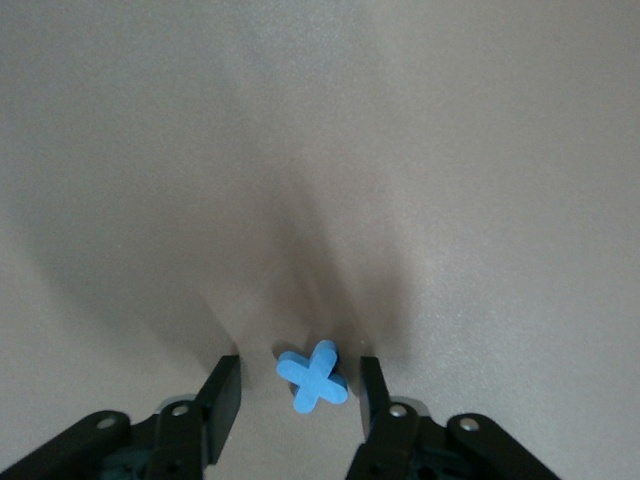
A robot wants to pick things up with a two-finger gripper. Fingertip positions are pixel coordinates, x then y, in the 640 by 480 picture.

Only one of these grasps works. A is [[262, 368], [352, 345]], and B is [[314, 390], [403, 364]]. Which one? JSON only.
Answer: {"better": "A", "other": "finger_hits_object"}

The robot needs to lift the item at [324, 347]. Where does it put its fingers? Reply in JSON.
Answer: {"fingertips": [[259, 389], [369, 358]]}

